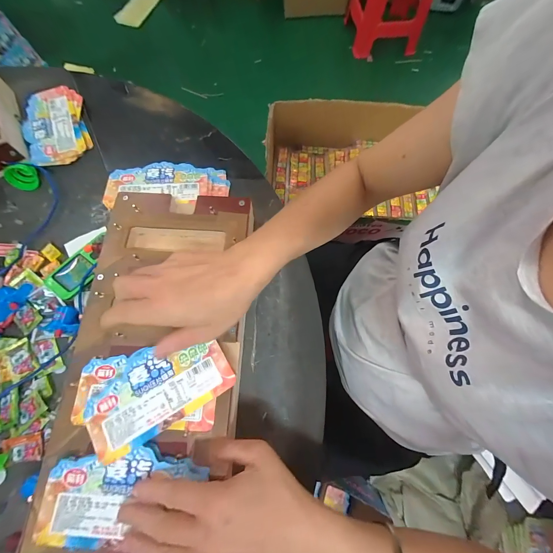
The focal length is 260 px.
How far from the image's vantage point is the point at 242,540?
20.9 centimetres

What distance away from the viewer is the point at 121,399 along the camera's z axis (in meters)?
0.271

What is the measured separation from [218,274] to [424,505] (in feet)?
3.114

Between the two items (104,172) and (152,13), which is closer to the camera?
(104,172)

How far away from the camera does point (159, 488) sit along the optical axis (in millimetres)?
235

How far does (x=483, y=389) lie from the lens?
0.645 feet

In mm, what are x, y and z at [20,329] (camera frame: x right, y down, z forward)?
(-342, 71, 354)

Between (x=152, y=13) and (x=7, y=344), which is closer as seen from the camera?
(x=7, y=344)

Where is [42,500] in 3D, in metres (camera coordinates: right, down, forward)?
(-0.218, 0.209, 0.247)

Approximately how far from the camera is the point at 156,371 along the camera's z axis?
11.00 inches

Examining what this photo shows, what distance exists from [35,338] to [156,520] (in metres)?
0.281

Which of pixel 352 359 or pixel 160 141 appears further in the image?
pixel 160 141

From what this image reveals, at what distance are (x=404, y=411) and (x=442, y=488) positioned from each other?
70.3 cm

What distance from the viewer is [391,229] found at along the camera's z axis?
68.7 cm

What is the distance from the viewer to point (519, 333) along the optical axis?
0.183 metres

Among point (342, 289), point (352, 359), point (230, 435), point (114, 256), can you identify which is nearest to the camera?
point (230, 435)

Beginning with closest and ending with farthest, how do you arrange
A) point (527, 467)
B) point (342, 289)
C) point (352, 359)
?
point (527, 467)
point (352, 359)
point (342, 289)

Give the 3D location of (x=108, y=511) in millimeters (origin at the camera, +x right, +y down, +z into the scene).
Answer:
(-155, 216, 244)

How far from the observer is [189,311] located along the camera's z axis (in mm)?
234

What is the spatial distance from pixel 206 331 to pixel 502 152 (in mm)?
276

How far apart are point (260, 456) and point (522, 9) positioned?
403mm

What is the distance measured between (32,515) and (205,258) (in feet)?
0.941

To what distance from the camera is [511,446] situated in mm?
192
